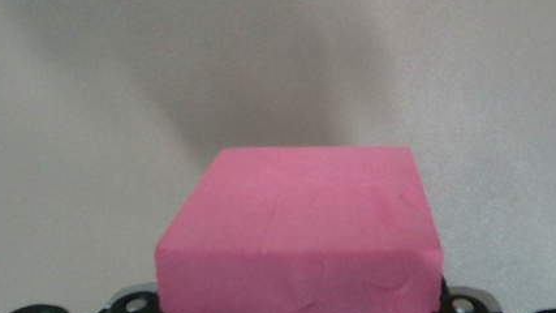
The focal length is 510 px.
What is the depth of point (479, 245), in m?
0.234
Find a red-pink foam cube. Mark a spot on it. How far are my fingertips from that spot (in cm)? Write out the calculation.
Where the fingertips would meet: pixel (312, 276), depth ~ 16.4 cm
Red-pink foam cube: pixel (301, 256), depth ~ 10.3 cm
Ahead = object depth - fingertip depth = 10.3 - 16.4 = -6.1 cm
Right of the fingertips ~ 0.2 cm
Down from the fingertips ~ -2.7 cm
Total distance = sqrt(ahead**2 + right**2 + down**2) = sqrt((-6.1)**2 + 0.2**2 + (-2.7)**2) = 6.7 cm
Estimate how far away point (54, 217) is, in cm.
23.2
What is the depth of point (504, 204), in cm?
23.1
